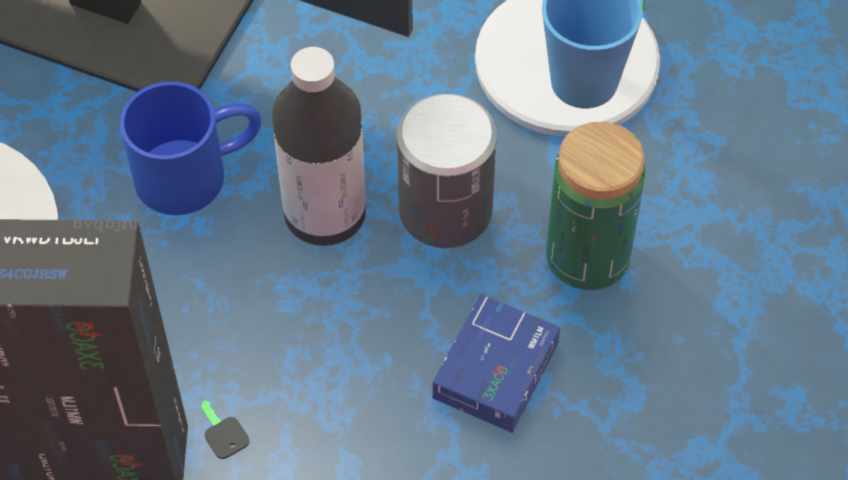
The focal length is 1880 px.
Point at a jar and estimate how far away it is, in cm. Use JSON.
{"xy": [595, 205], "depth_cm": 134.3}
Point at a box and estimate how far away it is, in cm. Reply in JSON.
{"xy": [496, 363], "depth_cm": 138.4}
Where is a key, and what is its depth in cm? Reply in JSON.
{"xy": [224, 434], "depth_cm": 138.0}
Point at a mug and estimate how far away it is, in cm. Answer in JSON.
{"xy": [176, 131], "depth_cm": 150.7}
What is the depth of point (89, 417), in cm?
124.0
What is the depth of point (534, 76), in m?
1.54
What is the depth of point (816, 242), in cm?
147.1
